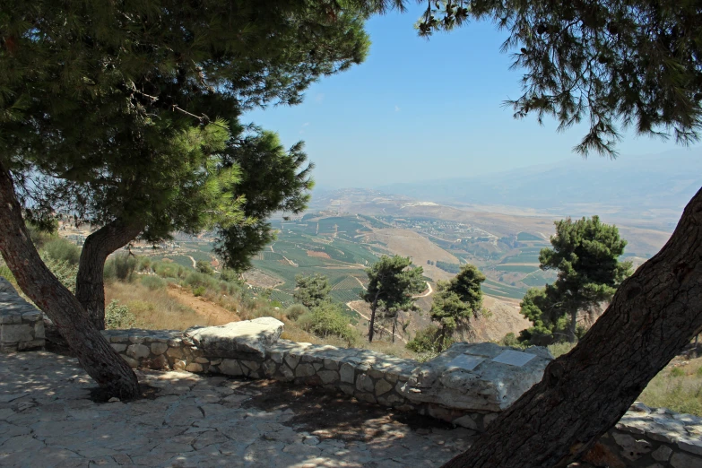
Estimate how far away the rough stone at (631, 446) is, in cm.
306.1
